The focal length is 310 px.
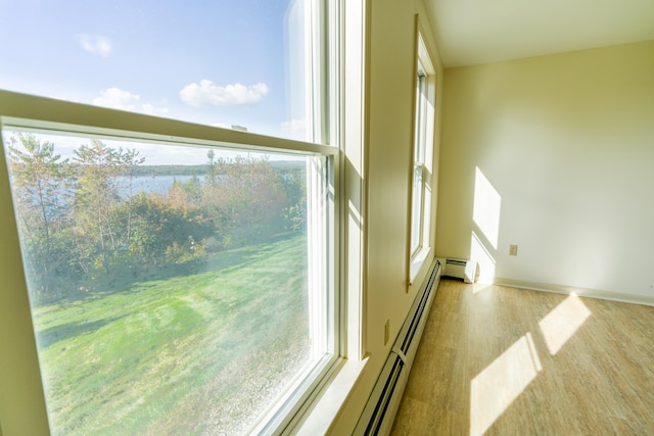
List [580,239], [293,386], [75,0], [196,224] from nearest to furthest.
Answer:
1. [75,0]
2. [196,224]
3. [293,386]
4. [580,239]

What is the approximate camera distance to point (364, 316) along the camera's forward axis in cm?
119

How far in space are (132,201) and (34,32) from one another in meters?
0.24

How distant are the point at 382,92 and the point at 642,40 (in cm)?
310

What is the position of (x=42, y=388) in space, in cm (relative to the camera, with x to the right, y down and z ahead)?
(-35, 21, 38)

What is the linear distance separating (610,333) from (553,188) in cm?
142

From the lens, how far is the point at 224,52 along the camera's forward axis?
25.9 inches

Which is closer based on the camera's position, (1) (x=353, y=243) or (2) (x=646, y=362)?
(1) (x=353, y=243)

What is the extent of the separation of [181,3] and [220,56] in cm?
11

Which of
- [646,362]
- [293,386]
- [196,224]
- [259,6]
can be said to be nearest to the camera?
[196,224]

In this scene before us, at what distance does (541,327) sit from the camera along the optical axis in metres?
2.51

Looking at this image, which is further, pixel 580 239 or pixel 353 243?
pixel 580 239

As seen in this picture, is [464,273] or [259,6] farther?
[464,273]

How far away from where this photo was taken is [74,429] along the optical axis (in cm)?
46

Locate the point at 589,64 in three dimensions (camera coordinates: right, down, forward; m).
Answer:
(2.47, -1.45, 2.90)

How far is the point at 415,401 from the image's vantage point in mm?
1714

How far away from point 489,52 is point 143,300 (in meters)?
3.55

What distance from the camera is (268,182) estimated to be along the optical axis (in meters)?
0.83

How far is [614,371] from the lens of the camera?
1949 millimetres

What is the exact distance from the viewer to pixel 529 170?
3211 millimetres

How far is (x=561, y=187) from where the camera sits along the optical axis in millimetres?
3117

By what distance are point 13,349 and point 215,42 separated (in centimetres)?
60

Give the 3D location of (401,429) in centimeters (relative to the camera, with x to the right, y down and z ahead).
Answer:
(37, 106, 153)
